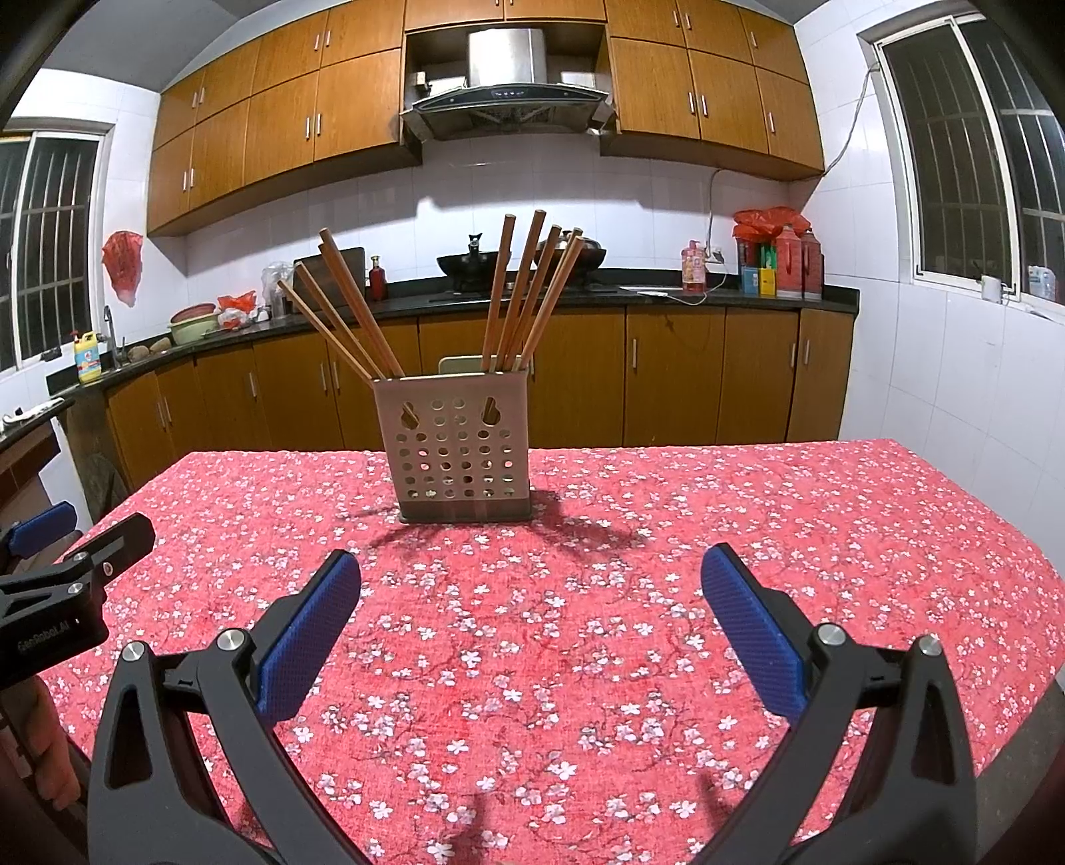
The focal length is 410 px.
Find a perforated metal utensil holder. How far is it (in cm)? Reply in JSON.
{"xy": [460, 466], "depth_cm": 36.0}
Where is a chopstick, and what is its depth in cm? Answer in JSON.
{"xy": [331, 253], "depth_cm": 25.1}
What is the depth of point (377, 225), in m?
1.78
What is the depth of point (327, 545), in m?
0.34
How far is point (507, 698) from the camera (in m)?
0.20
